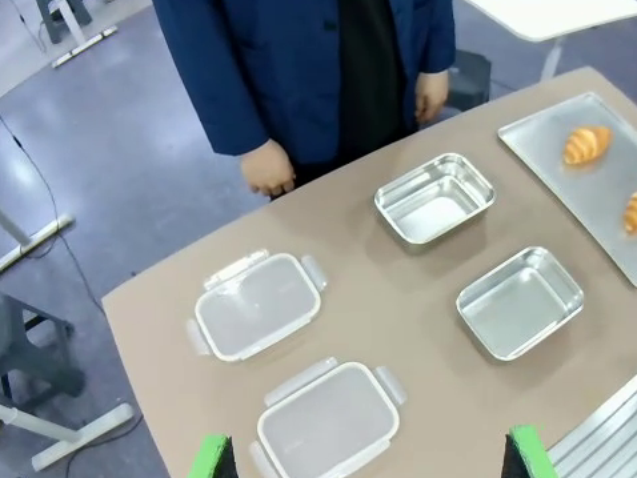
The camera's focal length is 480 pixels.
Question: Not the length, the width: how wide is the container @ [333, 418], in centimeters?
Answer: Looks like 16.2 cm.

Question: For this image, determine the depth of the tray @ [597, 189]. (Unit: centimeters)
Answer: About 84.5 cm from the camera.

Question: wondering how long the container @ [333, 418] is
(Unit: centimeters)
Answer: 23.8 cm end to end.

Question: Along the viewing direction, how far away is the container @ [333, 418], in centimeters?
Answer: 68.5 cm from the camera.

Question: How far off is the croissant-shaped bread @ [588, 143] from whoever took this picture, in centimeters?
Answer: 83.7 cm from the camera.

